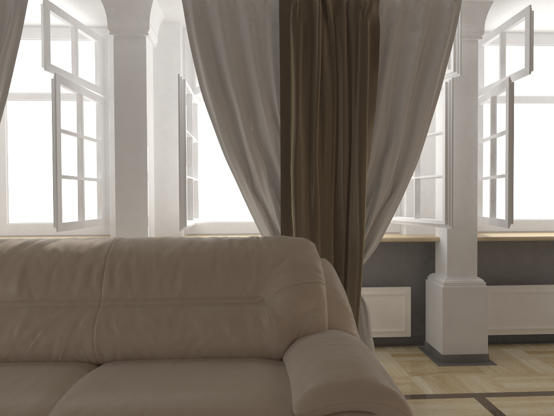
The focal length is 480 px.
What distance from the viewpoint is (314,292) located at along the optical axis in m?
1.91

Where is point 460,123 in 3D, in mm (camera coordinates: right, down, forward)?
(1187, -543, 3099)

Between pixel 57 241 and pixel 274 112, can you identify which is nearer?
pixel 57 241

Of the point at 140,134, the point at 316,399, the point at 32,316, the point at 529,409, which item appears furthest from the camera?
the point at 140,134

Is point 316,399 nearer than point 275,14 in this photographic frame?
Yes

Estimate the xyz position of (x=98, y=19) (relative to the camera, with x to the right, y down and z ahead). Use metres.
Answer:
(-1.23, -1.29, 3.30)

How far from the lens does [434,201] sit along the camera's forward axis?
3473 mm

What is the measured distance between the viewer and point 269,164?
2.73 m

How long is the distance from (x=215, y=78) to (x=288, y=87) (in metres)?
0.42

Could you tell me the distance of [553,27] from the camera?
3503mm

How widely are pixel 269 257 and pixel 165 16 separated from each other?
2089 mm

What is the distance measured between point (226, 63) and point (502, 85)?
1735 millimetres

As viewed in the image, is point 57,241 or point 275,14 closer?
point 57,241

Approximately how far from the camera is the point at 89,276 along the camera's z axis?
1909 millimetres

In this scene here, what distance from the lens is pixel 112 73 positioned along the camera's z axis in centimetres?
334

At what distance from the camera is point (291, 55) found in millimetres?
2612

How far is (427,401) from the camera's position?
2.52 metres

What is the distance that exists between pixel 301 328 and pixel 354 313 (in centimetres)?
81

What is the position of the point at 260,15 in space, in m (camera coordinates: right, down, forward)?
(-0.09, -1.07, 2.67)

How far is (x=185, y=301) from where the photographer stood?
1.89 m

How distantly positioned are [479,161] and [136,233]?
2492 millimetres

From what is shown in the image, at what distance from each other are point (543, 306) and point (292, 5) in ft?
8.79

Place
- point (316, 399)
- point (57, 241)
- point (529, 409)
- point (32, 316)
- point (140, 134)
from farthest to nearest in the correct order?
point (140, 134)
point (529, 409)
point (57, 241)
point (32, 316)
point (316, 399)
